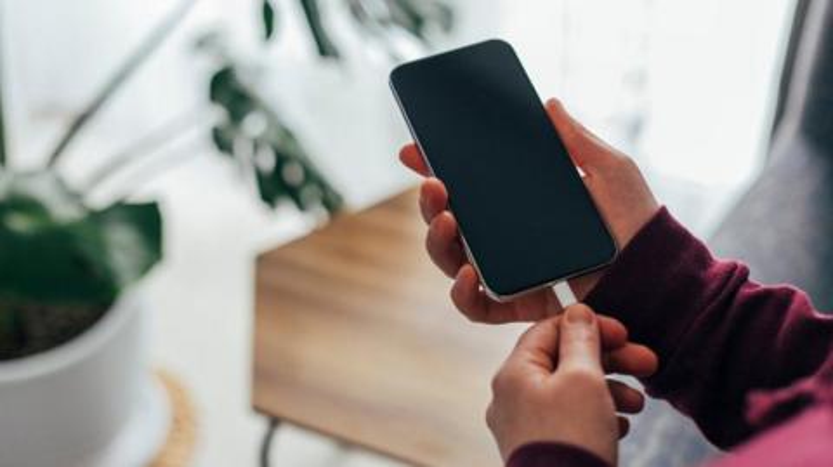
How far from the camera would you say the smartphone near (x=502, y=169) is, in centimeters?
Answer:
approximately 95.6 cm
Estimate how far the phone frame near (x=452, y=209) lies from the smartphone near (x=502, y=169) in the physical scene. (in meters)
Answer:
approximately 0.039 m
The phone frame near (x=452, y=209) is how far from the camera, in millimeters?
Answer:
approximately 940 mm
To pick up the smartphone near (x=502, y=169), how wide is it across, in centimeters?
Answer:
approximately 7.0 cm
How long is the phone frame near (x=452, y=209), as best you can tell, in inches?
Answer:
approximately 5.7 in
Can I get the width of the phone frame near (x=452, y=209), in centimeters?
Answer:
approximately 7.3 cm
